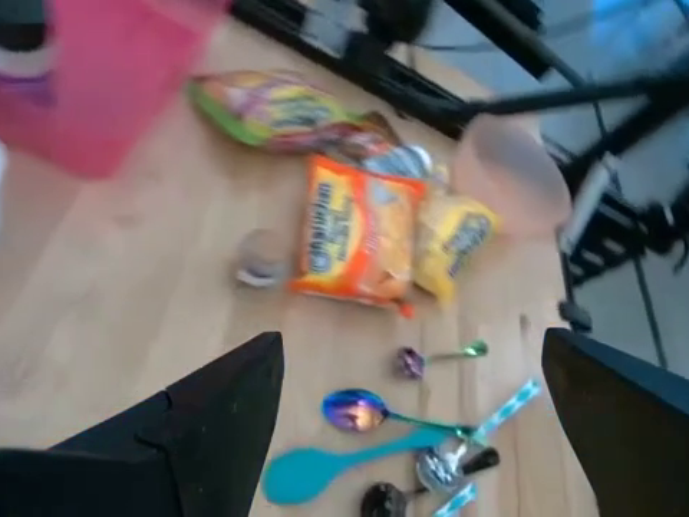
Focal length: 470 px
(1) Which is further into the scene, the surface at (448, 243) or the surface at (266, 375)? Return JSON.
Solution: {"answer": "surface at (448, 243)"}
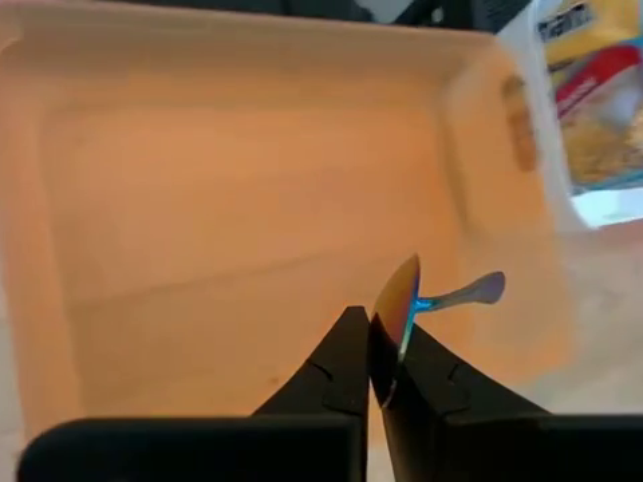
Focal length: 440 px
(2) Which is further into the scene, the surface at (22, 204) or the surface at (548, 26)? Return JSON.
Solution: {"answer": "surface at (548, 26)"}
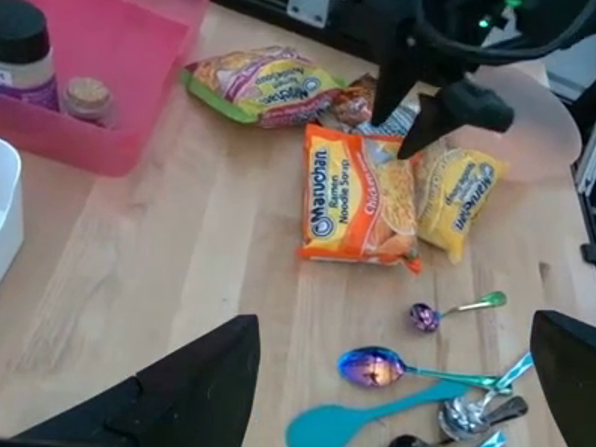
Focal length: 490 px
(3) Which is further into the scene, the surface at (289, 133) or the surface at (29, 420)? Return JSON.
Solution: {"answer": "surface at (289, 133)"}
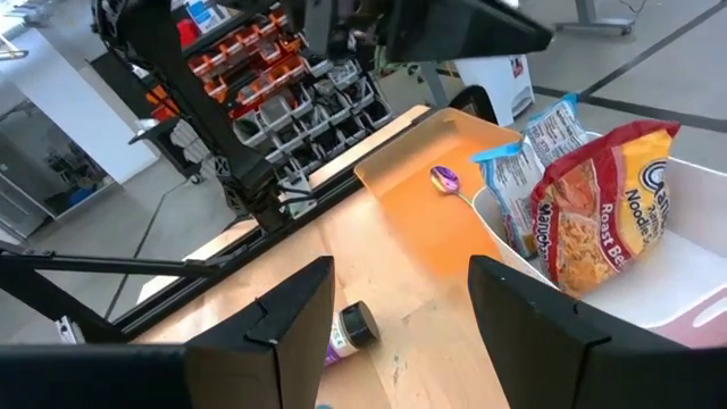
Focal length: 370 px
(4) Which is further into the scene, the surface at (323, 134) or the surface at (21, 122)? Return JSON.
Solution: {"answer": "surface at (21, 122)"}
